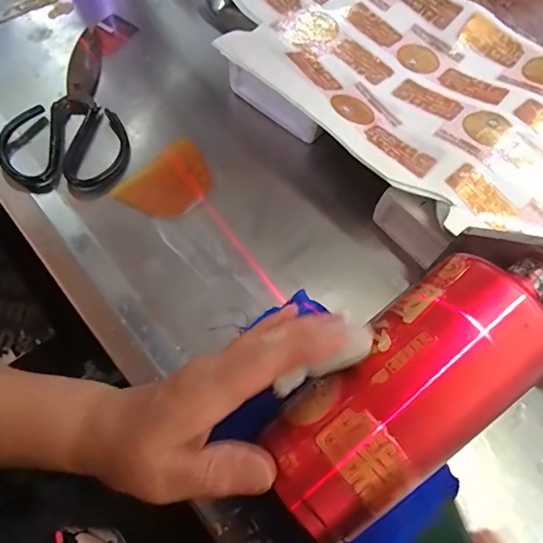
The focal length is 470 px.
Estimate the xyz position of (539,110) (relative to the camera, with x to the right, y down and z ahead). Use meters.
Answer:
(0.228, -0.136, 0.397)

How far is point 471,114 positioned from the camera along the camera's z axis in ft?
1.304

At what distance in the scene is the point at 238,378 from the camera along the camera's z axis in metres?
0.236

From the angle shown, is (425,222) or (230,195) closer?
(425,222)

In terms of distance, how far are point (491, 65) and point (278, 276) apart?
28.0 cm

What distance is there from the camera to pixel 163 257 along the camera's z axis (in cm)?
39.1

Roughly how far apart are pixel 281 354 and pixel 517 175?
266mm

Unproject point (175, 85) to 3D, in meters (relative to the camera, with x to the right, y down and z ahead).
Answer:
(-0.143, -0.276, 0.703)

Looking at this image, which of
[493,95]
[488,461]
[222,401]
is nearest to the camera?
[222,401]

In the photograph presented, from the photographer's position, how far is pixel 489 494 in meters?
0.331

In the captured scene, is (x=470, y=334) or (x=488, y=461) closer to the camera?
(x=470, y=334)

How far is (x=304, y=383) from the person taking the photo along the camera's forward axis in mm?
256

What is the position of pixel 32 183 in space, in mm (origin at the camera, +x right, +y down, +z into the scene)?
(-201, -74, 399)

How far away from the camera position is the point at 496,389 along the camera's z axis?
254mm

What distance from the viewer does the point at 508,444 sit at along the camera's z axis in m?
0.350

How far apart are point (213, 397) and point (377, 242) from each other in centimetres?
23.1

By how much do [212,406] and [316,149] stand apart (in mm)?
297

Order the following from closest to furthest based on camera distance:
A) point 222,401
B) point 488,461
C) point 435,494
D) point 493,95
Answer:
point 222,401, point 435,494, point 488,461, point 493,95

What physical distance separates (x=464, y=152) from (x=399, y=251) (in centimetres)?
9.5

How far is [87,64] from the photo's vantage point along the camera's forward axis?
453 millimetres

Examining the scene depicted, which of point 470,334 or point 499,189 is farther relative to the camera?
point 499,189

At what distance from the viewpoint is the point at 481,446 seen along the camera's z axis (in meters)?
0.344

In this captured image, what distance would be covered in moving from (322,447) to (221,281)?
18.2 cm
